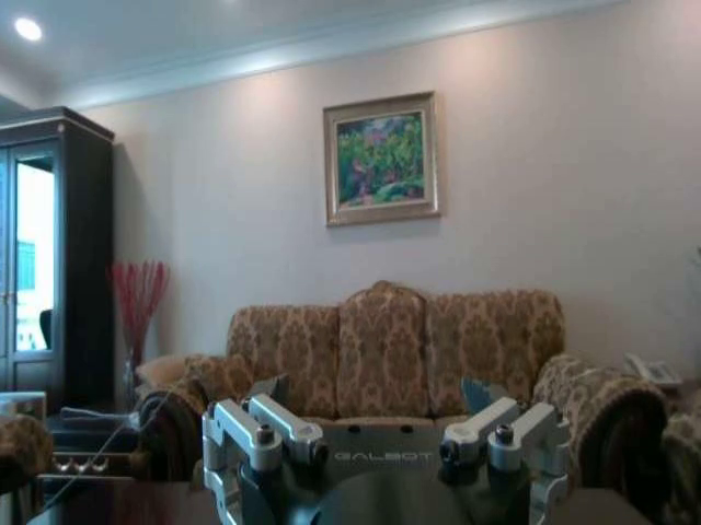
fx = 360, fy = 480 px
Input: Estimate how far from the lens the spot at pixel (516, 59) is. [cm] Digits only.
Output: 232.4
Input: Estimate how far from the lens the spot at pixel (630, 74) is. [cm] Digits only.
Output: 217.8
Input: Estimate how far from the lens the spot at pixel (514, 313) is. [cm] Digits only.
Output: 196.5
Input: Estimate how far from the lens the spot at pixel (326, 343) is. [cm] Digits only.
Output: 216.4
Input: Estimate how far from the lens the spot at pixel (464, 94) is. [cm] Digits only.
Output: 238.1
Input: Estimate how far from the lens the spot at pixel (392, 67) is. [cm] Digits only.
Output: 249.6
